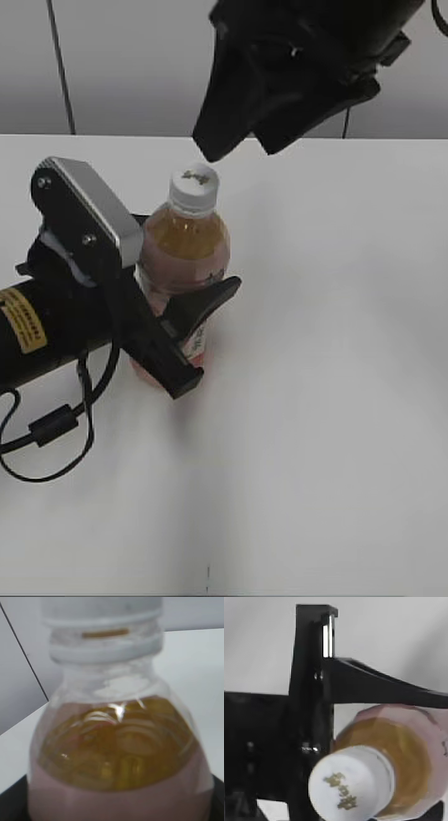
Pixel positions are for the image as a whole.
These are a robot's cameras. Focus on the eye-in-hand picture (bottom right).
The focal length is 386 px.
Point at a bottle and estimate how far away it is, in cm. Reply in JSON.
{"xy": [416, 759], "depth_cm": 16.8}
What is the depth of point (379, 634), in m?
0.368
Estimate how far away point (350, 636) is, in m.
0.379
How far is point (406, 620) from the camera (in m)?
0.359
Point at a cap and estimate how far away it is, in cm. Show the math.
Pixel: (352, 786)
Edge pixels: (312, 805), (392, 766)
Apparent span = √((392 − 312)² + (805 − 766)²) = 89 px
True span ≈ 3.4 cm
Depth = focal length × true span / apparent span = 386 × 3.4 / 89 = 14.7 cm
